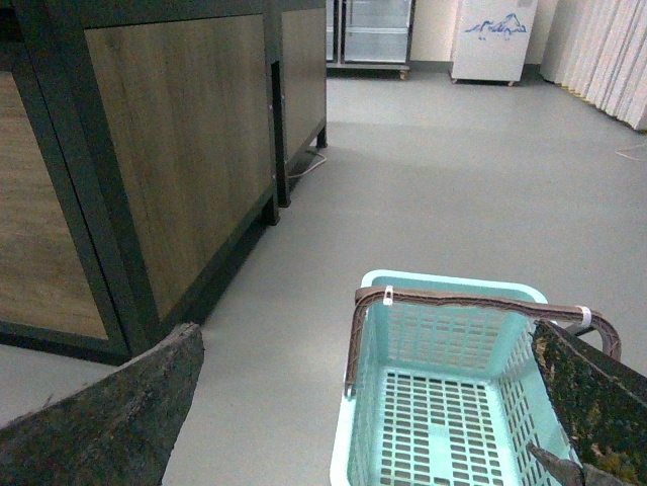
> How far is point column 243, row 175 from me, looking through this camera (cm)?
Roughly 101.5 centimetres from the viewpoint.
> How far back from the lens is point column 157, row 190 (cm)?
I'd estimate 66.9 centimetres.
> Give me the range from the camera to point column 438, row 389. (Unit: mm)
I'd estimate 718 millimetres.
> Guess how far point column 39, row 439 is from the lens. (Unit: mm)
Maybe 62 millimetres.
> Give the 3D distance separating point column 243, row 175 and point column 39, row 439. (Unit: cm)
I get 98.9 centimetres.
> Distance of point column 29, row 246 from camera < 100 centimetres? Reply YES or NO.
YES
